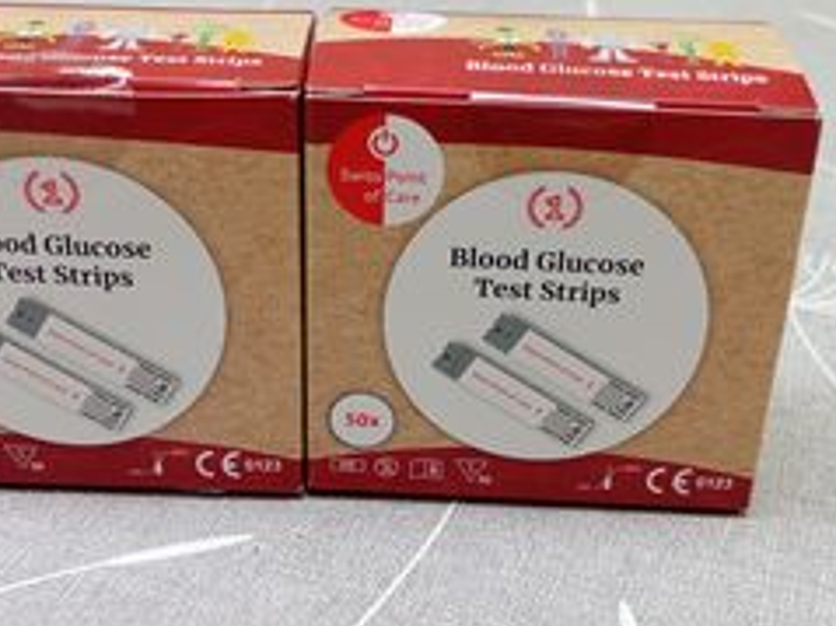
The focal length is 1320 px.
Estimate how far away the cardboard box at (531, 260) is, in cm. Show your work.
Edges: (303, 254), (798, 254)
Real size ~ 7.7 cm
Size in the image = 798 - 303 = 495 px
Distance = focal length * real size / size in the image = 1320 * 7.7 / 495 = 20.5 cm
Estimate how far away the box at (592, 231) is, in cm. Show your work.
Edges: (305, 253), (798, 253)
Real size ~ 7.7 cm
Size in the image = 798 - 305 = 493 px
Distance = focal length * real size / size in the image = 1320 * 7.7 / 493 = 20.6 cm
